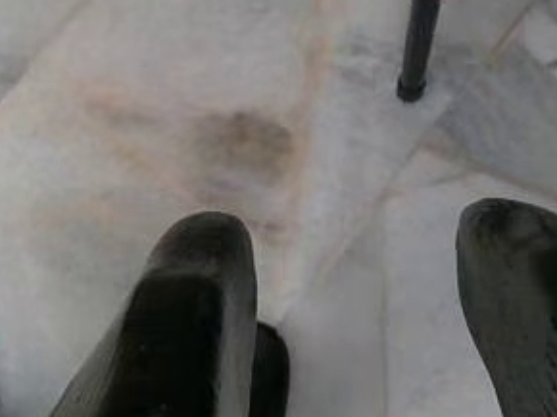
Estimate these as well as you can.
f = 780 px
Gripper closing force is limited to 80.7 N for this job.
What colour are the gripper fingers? Black
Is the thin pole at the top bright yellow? No, it's dark, nearly black.
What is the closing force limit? 80.7 N
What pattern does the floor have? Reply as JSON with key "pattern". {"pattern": "marbled"}
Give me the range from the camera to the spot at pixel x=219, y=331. 72 mm
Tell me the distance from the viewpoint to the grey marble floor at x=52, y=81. 694 mm
